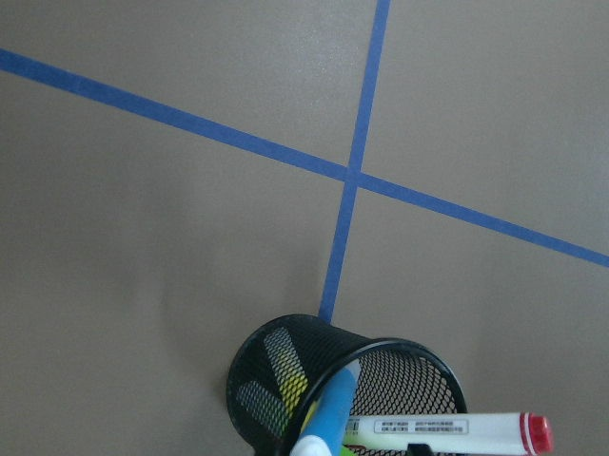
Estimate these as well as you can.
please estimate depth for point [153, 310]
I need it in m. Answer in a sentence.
The depth of point [153, 310] is 0.23 m.
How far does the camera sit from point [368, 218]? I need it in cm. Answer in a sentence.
Point [368, 218] sits 29 cm from the camera.
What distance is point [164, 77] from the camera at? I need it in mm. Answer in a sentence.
Point [164, 77] appears at a camera distance of 240 mm.
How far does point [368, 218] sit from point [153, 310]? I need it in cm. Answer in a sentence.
The distance from point [153, 310] to point [368, 218] is 15 cm.
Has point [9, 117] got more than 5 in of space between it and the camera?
yes
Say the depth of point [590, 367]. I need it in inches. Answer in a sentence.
In camera coordinates, point [590, 367] has a depth of 15 in.
